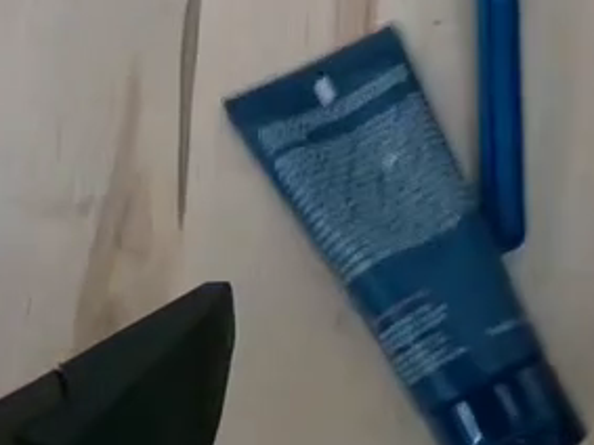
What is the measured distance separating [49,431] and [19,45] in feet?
0.468

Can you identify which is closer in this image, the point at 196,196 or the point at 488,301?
the point at 488,301

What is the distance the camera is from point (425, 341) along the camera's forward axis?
0.143 metres

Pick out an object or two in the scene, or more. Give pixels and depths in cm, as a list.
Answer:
- dark blue tube [399, 255]: 15.0 cm

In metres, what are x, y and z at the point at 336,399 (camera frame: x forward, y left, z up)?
(0.166, -0.010, -0.043)

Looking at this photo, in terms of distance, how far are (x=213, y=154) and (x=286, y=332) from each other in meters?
0.049

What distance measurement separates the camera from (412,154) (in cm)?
15.8

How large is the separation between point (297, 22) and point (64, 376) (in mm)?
127

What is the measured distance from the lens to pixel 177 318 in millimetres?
93

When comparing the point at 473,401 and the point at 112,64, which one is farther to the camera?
the point at 112,64

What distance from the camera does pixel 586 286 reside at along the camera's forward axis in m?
0.167

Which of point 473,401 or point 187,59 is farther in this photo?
point 187,59

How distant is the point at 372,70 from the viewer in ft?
0.543

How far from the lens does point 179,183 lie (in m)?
0.175

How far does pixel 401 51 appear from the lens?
16.6 cm

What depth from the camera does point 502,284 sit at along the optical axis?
145mm

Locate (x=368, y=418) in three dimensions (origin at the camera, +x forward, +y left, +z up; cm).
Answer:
(16.5, -1.8, -4.7)

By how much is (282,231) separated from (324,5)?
0.203 feet
